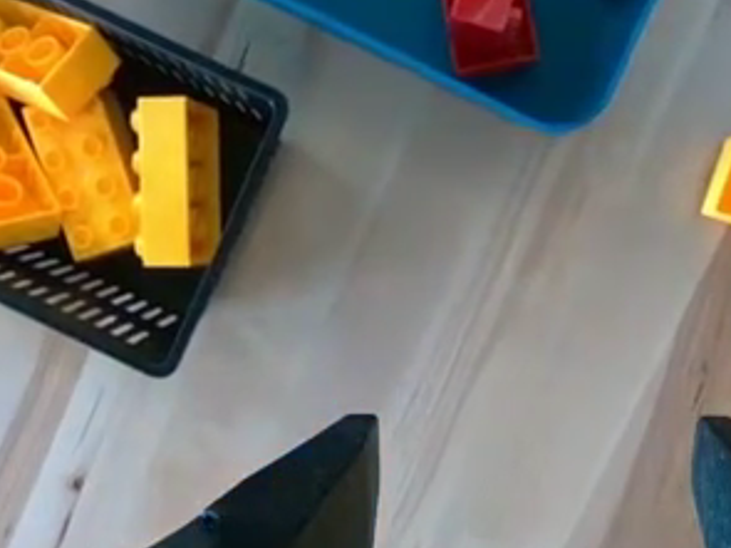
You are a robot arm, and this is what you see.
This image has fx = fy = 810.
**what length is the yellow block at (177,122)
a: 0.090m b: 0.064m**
b

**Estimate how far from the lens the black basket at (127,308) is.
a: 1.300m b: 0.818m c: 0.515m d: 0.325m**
d

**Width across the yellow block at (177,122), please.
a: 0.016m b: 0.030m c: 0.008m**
b

